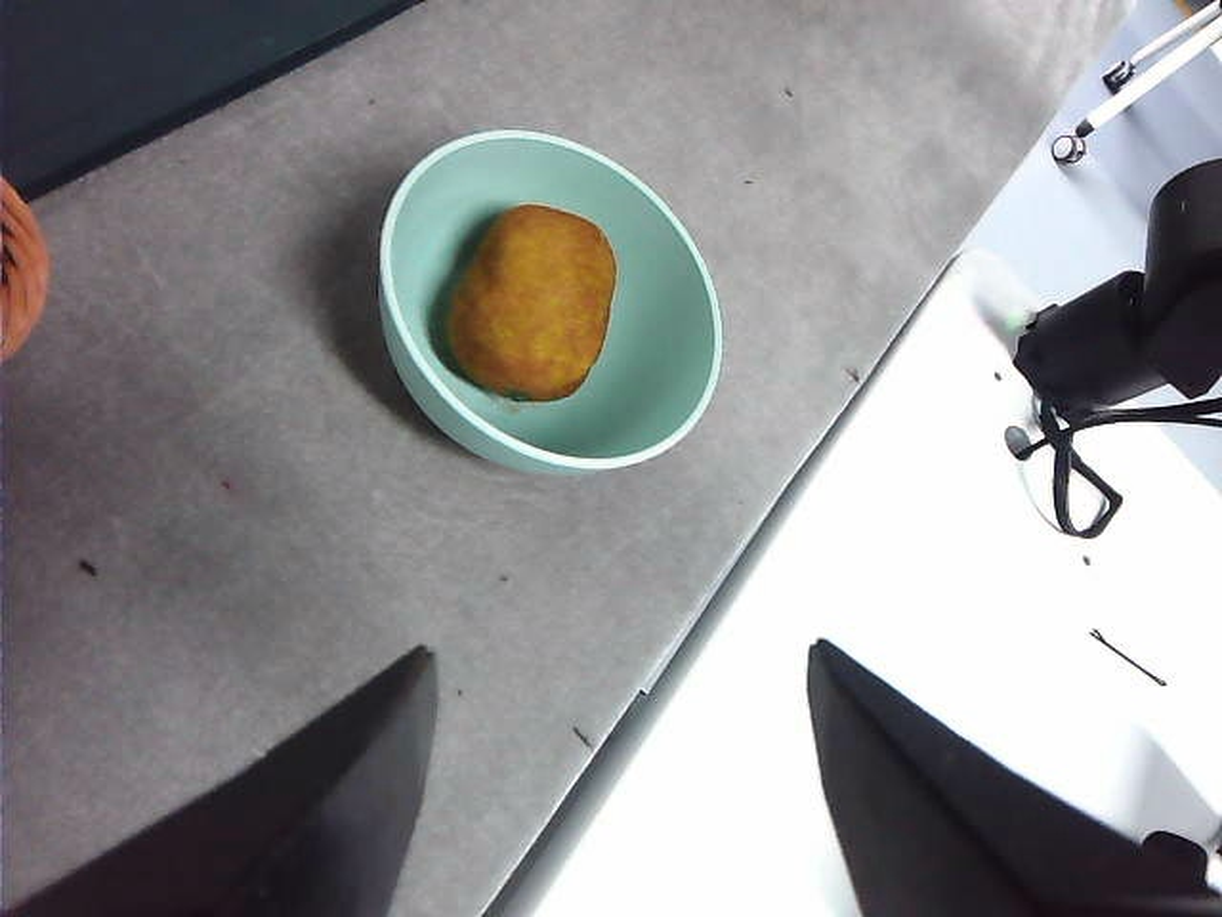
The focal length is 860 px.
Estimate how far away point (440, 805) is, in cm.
26.7
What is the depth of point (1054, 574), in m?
0.438
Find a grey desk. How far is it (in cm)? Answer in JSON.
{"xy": [231, 476], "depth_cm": 26.8}
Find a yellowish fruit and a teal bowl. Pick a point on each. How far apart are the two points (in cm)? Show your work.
Yellowish fruit: pixel (537, 298), depth ~ 28.6 cm
Teal bowl: pixel (669, 335), depth ~ 32.2 cm
Offset in the image plane ~ 4.6 cm
Depth offset = 32.2 - 28.6 = 3.6 cm
Straight-line distance = sqrt(offset in the image plane**2 + depth offset**2) = sqrt(4.6**2 + 3.6**2) = 5.8 cm
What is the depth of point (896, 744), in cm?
9.1
